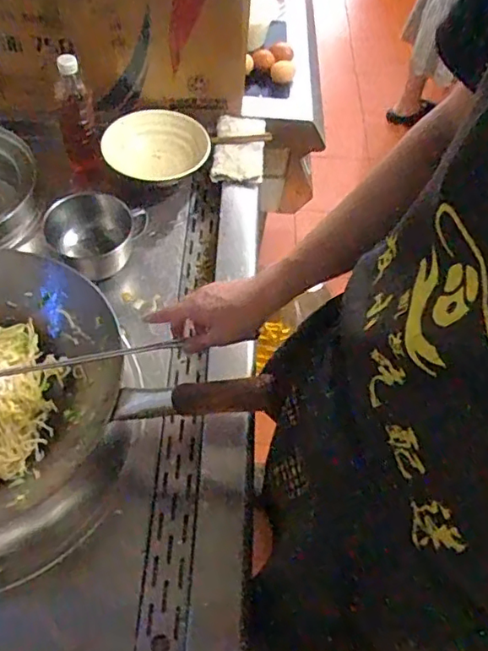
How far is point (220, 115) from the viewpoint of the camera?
1.140 m

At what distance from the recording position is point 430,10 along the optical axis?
195.1 cm

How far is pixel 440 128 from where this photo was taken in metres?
0.555

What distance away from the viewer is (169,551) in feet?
2.460

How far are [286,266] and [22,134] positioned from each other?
2.601 feet

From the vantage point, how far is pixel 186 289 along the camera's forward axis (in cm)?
98.5

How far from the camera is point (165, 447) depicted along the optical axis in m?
0.810

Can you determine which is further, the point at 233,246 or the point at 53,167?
the point at 53,167

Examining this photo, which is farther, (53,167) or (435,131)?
(53,167)

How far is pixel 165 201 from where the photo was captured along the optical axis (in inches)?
43.49

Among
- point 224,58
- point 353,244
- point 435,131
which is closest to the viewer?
point 435,131

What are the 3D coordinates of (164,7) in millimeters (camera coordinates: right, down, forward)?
(-136, -545, 920)

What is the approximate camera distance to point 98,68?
105.1 cm

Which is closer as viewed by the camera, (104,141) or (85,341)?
(85,341)

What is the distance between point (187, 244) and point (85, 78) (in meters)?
0.391

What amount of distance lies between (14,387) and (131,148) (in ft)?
1.831

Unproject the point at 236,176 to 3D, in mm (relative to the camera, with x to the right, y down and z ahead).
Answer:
(-15, -292, 1077)

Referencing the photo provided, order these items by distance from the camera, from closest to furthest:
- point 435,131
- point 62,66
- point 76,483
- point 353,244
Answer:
point 435,131
point 353,244
point 76,483
point 62,66

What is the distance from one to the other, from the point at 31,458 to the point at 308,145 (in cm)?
85.5

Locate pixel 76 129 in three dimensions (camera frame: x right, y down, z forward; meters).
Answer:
(-0.319, -0.374, 1.024)

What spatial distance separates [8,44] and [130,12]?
238mm

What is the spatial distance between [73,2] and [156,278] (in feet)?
1.586

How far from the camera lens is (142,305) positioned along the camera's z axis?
95.9 cm
